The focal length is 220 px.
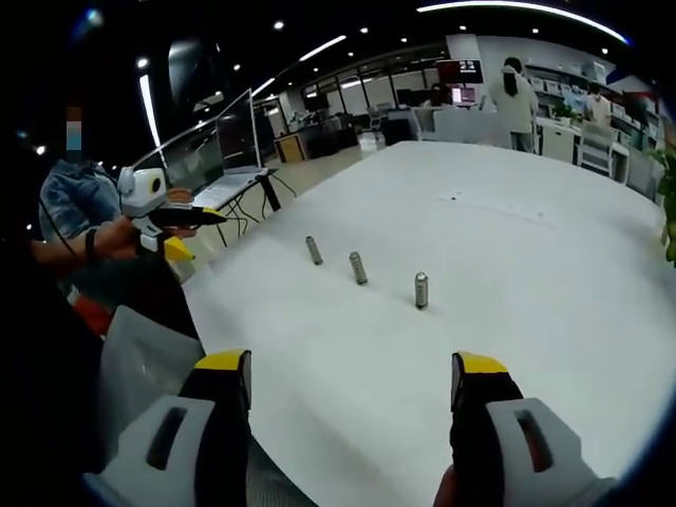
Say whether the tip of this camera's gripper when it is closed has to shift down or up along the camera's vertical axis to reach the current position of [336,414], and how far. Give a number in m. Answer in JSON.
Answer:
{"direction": "down", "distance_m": 0.106}

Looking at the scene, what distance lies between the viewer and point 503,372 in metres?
0.076

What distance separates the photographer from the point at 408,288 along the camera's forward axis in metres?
0.311

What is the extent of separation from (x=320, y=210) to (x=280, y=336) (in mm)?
381

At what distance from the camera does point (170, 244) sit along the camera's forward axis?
21.9 centimetres

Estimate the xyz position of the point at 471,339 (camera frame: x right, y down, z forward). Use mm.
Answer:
(146, 96, 222)

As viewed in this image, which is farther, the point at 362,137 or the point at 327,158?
the point at 362,137

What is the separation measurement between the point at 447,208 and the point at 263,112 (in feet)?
20.914

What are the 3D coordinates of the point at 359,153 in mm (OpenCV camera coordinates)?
(258, -2127, 4204)

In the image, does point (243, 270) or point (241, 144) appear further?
point (241, 144)

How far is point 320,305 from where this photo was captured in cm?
33.1

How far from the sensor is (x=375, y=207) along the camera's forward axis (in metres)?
0.529

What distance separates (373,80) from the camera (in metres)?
4.689

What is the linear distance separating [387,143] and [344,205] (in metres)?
4.527

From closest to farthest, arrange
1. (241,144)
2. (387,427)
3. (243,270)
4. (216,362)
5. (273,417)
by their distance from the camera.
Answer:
(216,362)
(387,427)
(273,417)
(243,270)
(241,144)

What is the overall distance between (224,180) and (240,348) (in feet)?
1.995

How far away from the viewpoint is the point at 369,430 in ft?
0.578

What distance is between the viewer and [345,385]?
0.225 m

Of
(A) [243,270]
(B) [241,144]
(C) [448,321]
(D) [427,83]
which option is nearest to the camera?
(C) [448,321]

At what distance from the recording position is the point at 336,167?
3777 millimetres

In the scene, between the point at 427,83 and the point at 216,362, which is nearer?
the point at 216,362

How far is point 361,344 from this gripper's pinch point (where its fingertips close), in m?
0.145

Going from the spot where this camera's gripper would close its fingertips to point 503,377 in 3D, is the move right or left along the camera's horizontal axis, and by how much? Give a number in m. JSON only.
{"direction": "right", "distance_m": 0.067}

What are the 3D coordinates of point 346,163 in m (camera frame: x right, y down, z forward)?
(0.001, -1.735, 3.830)

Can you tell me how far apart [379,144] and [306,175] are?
199.1 cm

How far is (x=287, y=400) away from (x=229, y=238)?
2.821 m

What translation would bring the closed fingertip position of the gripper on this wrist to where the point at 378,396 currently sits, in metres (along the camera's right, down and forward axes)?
(0.030, 0.086, 0.079)
